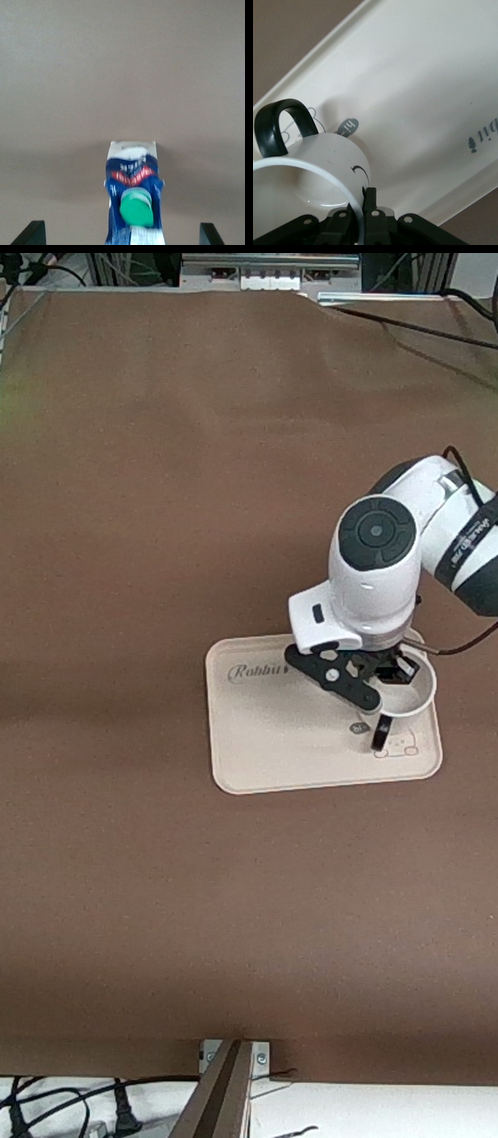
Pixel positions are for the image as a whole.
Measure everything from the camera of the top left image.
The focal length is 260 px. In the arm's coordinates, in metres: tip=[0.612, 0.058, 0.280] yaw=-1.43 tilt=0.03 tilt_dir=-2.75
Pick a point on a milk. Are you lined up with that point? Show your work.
Milk: at (134, 193)
Going straight down, the gripper lands at: (131, 164)
Offset right in the image ≈ 0.005 m
Offset up in the image ≈ -0.012 m
Image right, in the arm's axes = (cos(yaw), sin(yaw)) = (cos(-1.43), sin(-1.43)) = (0.140, -0.990)
Image up, in the arm's axes = (-sin(yaw), cos(yaw)) = (0.990, 0.140)
Move = offset right × image right + offset up × image up = 0.005 × (0.140, -0.990) + (-0.012) × (0.990, 0.140) = (-0.011, -0.007) m
Target = tip + move = (0.612, 0.058) + (-0.011, -0.007) = (0.601, 0.051) m
Length of the move = √((-0.011)² + (-0.007)²) = 0.013 m
Lined up (within 0.02 m)? 0.013 < 0.02, so yes
